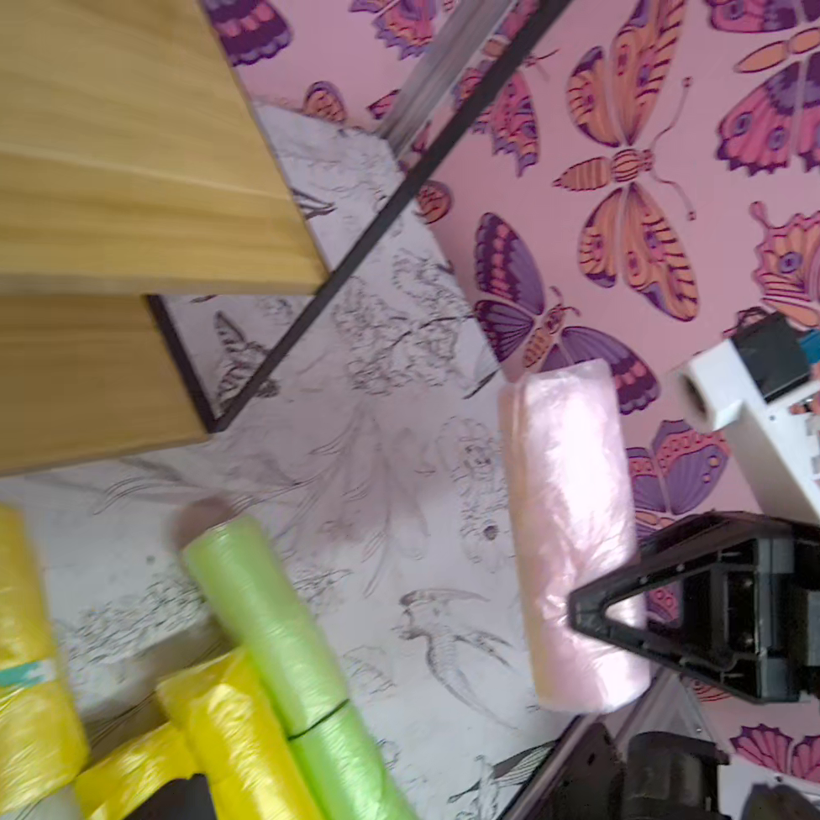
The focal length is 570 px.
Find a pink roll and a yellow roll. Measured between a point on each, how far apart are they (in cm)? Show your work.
Pink roll: at (572, 516), depth ≈ 22.7 cm
Yellow roll: at (7, 729), depth ≈ 25.3 cm
Offset across the image ≈ 26.4 cm
Depth offset = 25.3 - 22.7 = 2.6 cm
Total distance = √(offset across the image² + depth offset²) = √(26.4² + 2.6²) = 26.5 cm
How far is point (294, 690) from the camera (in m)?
0.355
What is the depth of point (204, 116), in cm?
29.9
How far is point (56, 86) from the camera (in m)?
0.245
